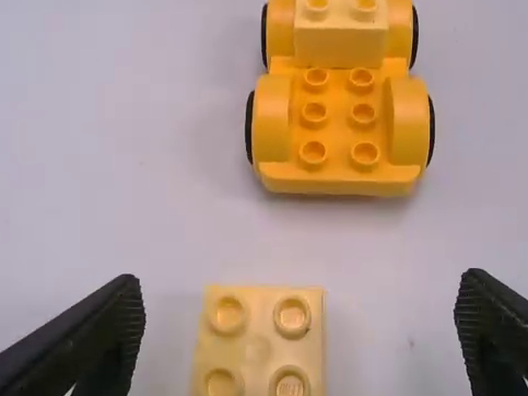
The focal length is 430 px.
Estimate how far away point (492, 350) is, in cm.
8.1
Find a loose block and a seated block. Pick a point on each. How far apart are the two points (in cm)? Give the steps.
Loose block: pixel (258, 350), depth ≈ 10.1 cm
Seated block: pixel (341, 38), depth ≈ 14.6 cm
Difference across the image ≈ 8.8 cm
Depth difference = 14.6 - 10.1 = 4.5 cm
Total distance = sqrt(difference across the image^2 + depth difference^2) = sqrt(8.8^2 + 4.5^2) = 9.9 cm
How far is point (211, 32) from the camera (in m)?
0.201
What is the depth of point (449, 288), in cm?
13.1
